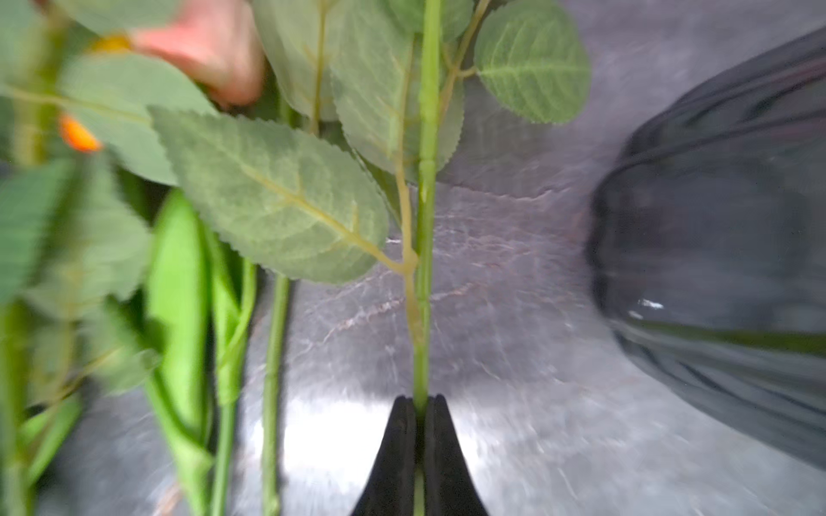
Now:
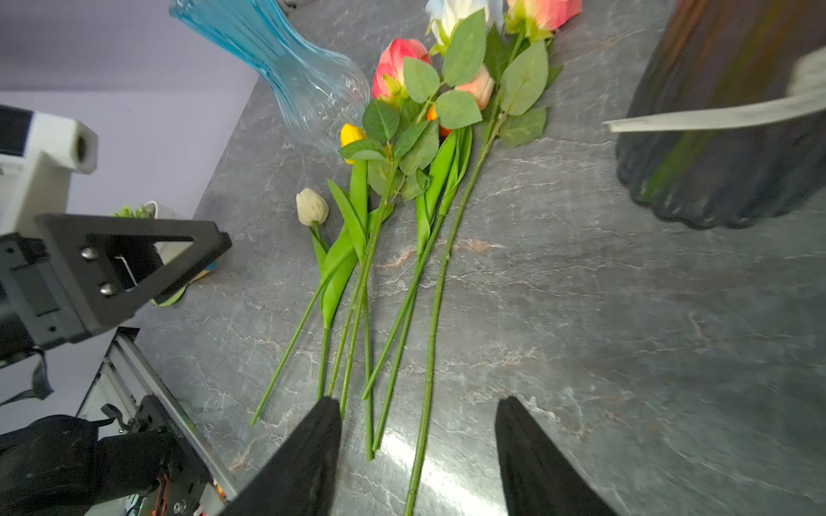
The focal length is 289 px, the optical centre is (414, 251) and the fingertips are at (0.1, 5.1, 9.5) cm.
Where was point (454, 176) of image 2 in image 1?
[228, 309]
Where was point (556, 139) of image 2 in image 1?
[449, 186]
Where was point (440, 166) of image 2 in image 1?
[175, 295]
